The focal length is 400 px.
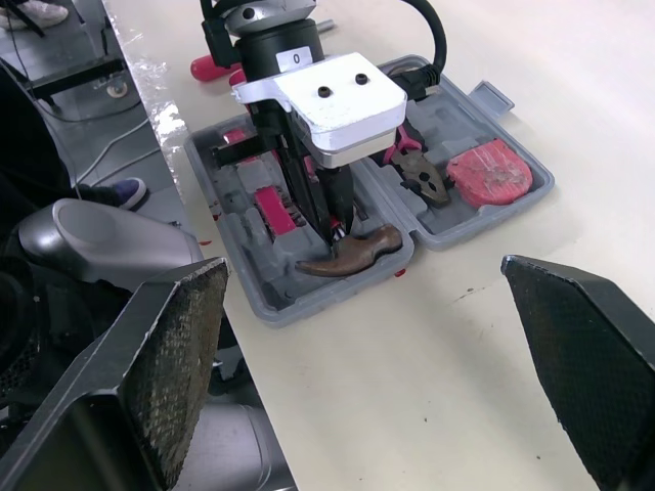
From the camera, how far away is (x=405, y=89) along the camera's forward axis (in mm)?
202

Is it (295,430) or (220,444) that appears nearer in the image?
(295,430)

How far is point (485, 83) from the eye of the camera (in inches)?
14.33

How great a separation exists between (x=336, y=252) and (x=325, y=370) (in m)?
0.079

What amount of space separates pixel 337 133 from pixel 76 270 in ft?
1.117

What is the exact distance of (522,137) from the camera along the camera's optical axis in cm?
35.0

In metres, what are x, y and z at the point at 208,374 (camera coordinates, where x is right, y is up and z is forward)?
(-0.026, -0.028, 0.086)

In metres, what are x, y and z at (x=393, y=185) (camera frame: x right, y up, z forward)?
(0.051, 0.047, 0.310)

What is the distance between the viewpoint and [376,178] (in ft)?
1.024

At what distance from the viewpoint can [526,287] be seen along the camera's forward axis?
0.093m

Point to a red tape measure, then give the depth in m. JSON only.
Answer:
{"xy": [491, 172], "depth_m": 0.311}

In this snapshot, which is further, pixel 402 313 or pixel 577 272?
pixel 402 313

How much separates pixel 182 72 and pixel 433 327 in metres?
0.376

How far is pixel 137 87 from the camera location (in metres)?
0.425

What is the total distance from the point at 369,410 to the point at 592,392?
18.5 cm

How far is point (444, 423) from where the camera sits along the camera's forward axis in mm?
232

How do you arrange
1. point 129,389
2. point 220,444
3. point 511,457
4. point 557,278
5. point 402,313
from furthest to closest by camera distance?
point 220,444 > point 402,313 > point 511,457 > point 557,278 > point 129,389

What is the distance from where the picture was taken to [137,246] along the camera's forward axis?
1.429 feet
